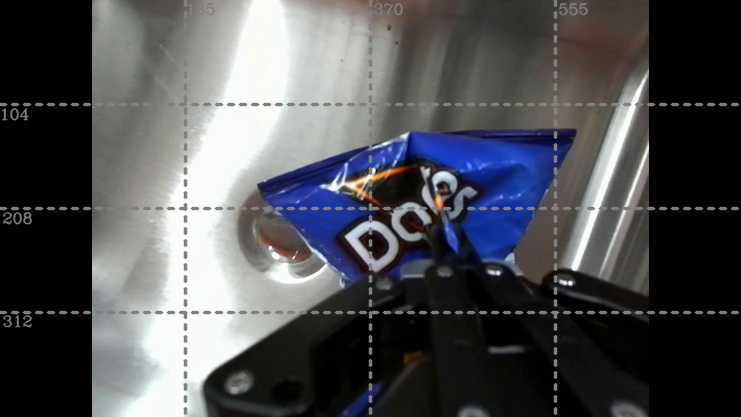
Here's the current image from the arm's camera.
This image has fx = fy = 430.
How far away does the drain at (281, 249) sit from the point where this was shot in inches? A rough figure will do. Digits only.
11
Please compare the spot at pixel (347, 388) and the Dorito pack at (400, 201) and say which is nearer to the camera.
spot at pixel (347, 388)
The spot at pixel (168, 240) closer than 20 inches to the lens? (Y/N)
Y
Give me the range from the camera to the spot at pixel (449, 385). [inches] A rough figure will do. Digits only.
3
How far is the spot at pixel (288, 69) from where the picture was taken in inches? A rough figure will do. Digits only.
11
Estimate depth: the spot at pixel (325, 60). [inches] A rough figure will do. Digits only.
10
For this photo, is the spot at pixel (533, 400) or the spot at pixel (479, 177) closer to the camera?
spot at pixel (533, 400)
